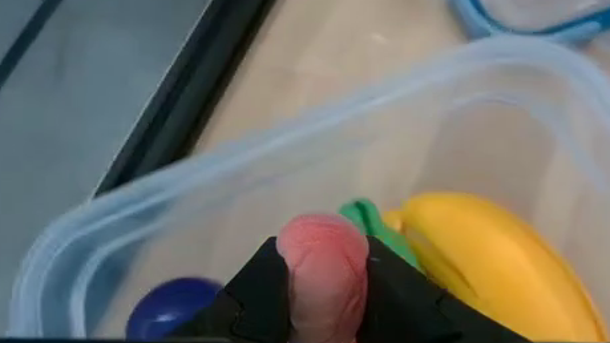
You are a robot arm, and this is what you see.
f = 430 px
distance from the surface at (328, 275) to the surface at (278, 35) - 15.4 cm
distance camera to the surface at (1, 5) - 101.9 cm
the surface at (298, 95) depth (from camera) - 19.7 cm
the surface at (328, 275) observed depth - 8.5 cm
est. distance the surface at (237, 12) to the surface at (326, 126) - 7.4 cm
